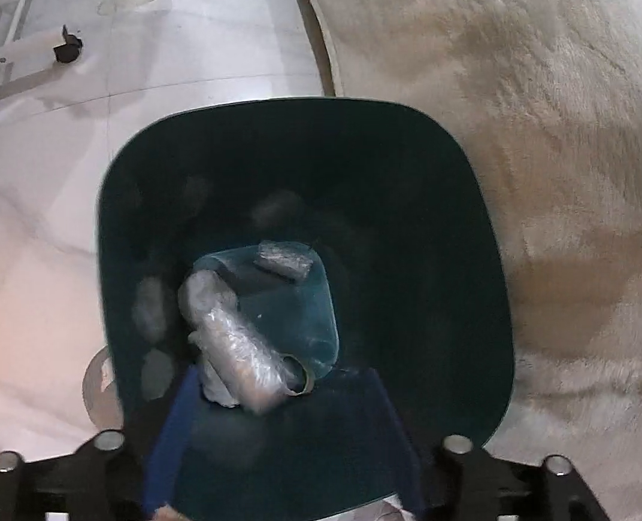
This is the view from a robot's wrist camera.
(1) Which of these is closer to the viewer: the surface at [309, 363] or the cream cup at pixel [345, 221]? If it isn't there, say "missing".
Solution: missing
